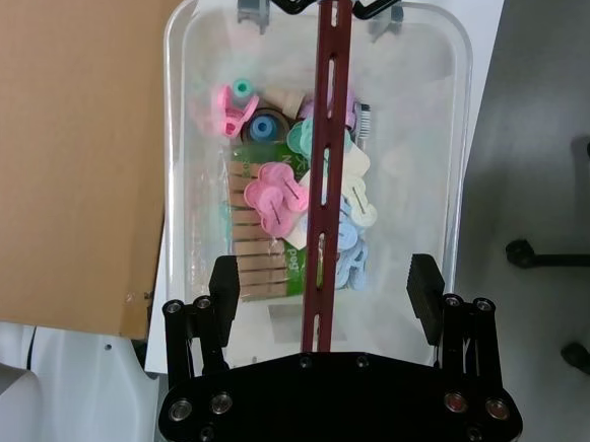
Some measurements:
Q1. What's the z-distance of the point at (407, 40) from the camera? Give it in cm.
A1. roughly 27.5 cm

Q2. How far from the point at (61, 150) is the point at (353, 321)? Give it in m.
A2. roughly 0.352 m

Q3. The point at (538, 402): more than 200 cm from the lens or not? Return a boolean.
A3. false

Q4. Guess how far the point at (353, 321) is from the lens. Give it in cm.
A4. roughly 40.7 cm

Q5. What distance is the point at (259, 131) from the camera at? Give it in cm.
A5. roughly 36.9 cm

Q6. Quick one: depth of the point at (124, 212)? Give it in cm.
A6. roughly 43.2 cm

